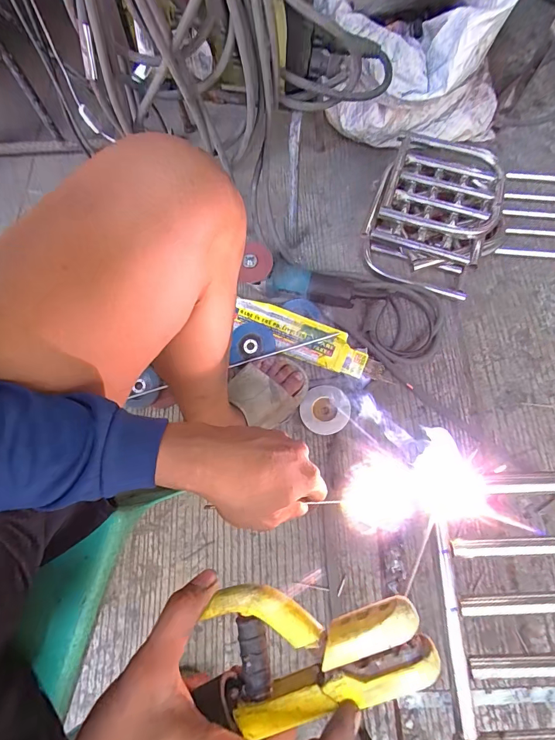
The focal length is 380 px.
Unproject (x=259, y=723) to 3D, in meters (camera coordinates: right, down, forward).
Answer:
(-0.011, 0.213, 0.227)

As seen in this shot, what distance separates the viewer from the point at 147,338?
1.047 feet

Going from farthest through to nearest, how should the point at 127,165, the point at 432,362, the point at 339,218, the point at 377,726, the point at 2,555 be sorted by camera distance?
the point at 339,218 > the point at 432,362 > the point at 377,726 > the point at 2,555 > the point at 127,165

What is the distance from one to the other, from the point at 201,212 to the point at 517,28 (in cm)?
141.6

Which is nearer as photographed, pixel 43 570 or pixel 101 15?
pixel 43 570

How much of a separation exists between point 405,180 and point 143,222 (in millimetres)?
743

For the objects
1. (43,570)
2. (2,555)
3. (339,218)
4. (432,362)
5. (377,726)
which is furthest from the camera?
(339,218)

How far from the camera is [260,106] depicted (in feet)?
2.16

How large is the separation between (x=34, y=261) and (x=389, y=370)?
64.9 cm

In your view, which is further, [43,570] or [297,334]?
[297,334]

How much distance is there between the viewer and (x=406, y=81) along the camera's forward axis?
77.4 cm

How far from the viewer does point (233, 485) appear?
26.2 centimetres

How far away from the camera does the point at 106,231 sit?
0.26 m

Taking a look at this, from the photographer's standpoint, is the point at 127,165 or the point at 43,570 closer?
the point at 127,165

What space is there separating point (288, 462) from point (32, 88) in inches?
41.14

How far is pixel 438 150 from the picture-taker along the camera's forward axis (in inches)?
34.61

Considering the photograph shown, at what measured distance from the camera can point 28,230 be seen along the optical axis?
271mm

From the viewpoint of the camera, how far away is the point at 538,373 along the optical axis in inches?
30.30

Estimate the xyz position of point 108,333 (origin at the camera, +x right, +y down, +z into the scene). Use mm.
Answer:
(-132, -29, 294)

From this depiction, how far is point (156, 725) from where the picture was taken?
0.679 ft

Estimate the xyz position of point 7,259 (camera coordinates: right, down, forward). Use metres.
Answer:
(-0.197, -0.081, 0.275)

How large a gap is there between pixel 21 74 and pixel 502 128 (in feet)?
3.74

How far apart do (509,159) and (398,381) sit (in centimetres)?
66.9
